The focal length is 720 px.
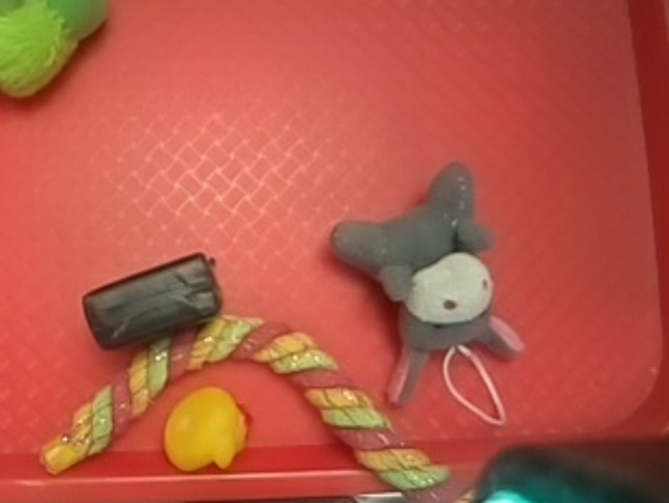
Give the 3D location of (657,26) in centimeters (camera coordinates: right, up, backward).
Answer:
(13.9, 9.7, -32.8)

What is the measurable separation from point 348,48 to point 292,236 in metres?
0.084

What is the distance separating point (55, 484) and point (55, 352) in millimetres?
52

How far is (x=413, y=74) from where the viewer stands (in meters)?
0.313

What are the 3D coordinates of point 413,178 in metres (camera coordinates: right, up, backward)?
(0.033, 0.030, -0.307)

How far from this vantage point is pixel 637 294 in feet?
1.040

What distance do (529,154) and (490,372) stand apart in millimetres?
93

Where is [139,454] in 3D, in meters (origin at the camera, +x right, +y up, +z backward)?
(-0.075, -0.079, -0.268)

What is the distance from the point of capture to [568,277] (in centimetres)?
31.2

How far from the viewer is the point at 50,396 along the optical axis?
0.267 metres

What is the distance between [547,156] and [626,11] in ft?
0.259

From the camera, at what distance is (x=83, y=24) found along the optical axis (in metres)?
0.273

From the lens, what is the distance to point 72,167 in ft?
0.923

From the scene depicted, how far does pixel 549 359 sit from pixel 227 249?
5.50 inches

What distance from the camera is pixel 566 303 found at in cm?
31.1

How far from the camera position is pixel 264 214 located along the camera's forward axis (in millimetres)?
293

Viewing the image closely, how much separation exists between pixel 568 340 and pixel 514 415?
0.128 ft

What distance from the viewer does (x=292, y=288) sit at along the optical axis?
291 millimetres
